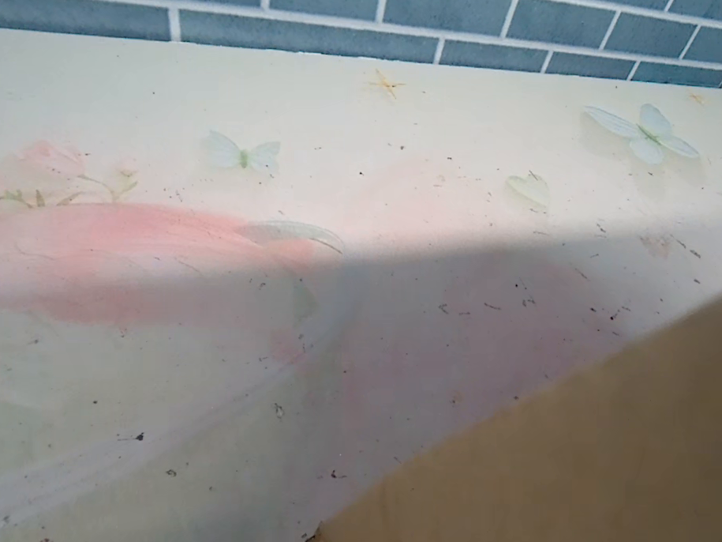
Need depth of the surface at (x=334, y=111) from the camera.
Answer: About 40.8 centimeters
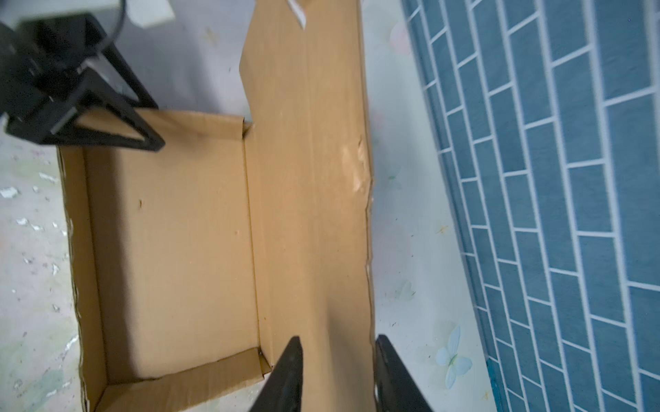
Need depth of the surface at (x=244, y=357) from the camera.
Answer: About 29.9 centimeters
